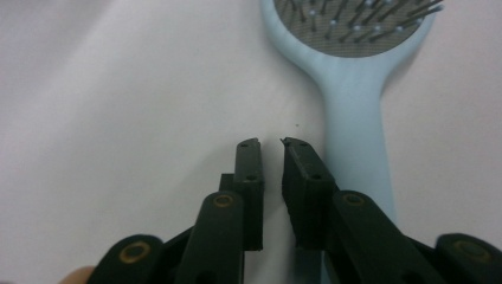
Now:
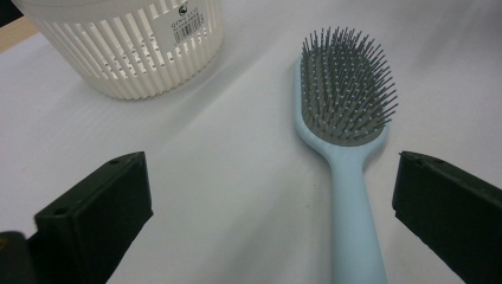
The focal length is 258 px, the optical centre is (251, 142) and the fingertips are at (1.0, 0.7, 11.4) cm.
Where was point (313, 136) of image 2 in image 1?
[293, 41]
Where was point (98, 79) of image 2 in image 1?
out of view
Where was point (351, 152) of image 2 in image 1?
[361, 66]
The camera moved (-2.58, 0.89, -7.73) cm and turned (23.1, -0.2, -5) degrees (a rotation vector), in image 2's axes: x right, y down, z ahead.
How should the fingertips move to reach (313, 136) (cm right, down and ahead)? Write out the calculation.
In image 1: (293, 41)
Lens distortion: small
Without the rotation = (293, 41) rotated by (-23.1, 0.2, 5) degrees = (295, 153)
Shift in x = 295 - 313 = -18 px
Pixels from centre = 295 - 251 = 44 px
Depth = (focal length * move right - pixels from centre * move ahead) / shift = (258 * (-2.58) - 44 * (-7.73)) / (-18) = (-665.64 - (-340.12)) / (-18) = -325.52 / (-18) = 18.1 cm
Right of the camera = (x - centre x) * depth / focal length = (313 - 251) * 18.1 / 258 = 4.3 cm
Down from the camera = (y - centre y) * depth / focal length = (136 - 142) * 18.1 / 258 = -0.4 cm
From the fingertips = (right, down, depth) - fingertips = (4.3, -0.4, 18.1) - (1.0, 0.7, 11.4) = (3.3, -1.1, 6.7) cm
Would the fingertips close on that exact spot? no
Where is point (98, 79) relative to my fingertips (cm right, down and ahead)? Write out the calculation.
In image 1: out of view, so can't triangulate
Estimated depth: about 21.0 cm
Right of the camera = (x - centre x) * depth / focal length = (98 - 251) * 21.0 / 258 = -12.5 cm
Down from the camera = (y - centre y) * depth / focal length = (79 - 142) * 21.0 / 258 = -5.1 cm
From the fingertips = (right, down, depth) - fingertips = (-12.5, -5.1, 21.0) - (1.0, 0.7, 11.4) = (-13.5, -5.8, 9.6) cm
Would the fingertips close on that exact spot? no
